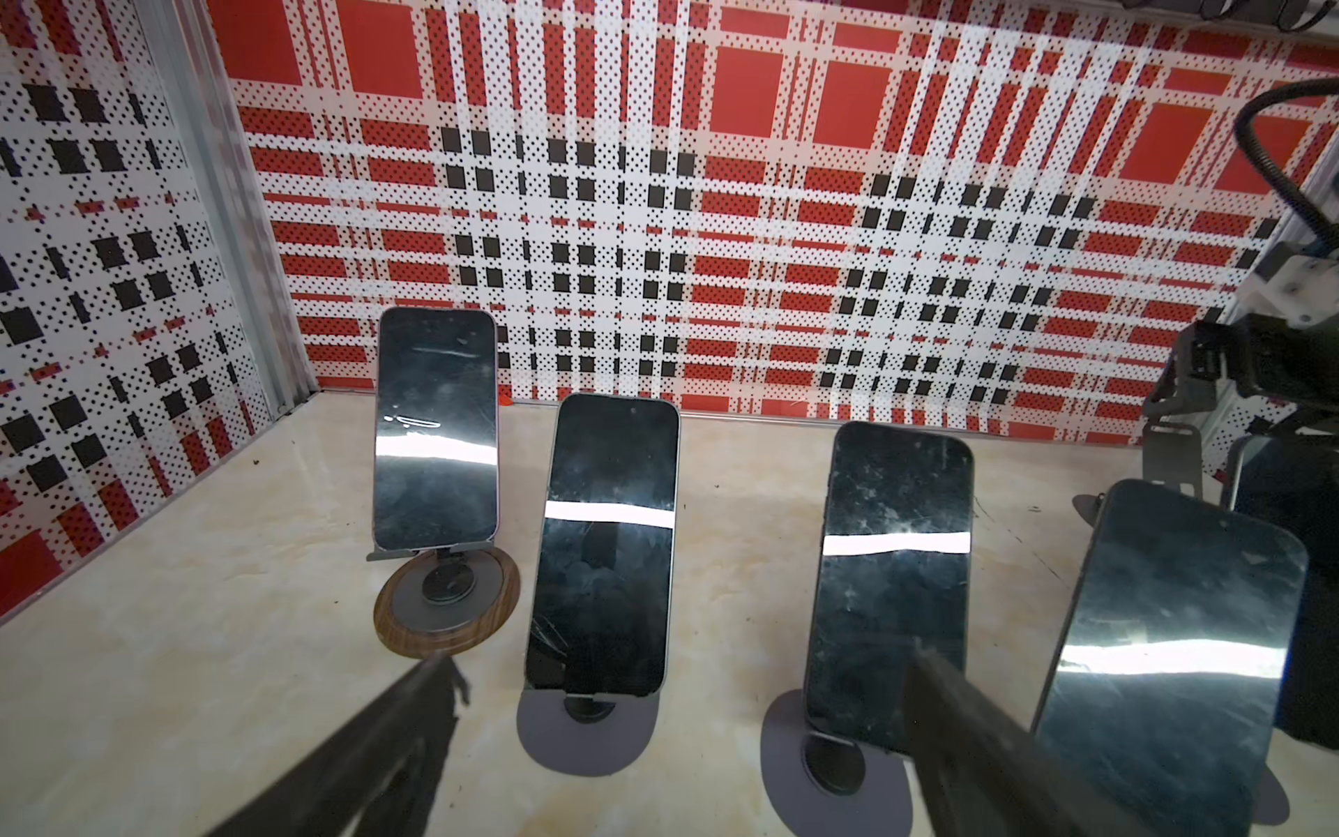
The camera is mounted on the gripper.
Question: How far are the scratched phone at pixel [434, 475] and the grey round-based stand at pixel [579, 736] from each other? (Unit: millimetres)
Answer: 169 millimetres.

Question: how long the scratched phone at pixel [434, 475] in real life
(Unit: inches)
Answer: 5.7 inches.

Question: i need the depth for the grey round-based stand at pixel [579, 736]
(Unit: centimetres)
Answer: 26.7 centimetres.

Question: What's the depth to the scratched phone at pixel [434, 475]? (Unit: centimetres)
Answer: 29.5 centimetres.

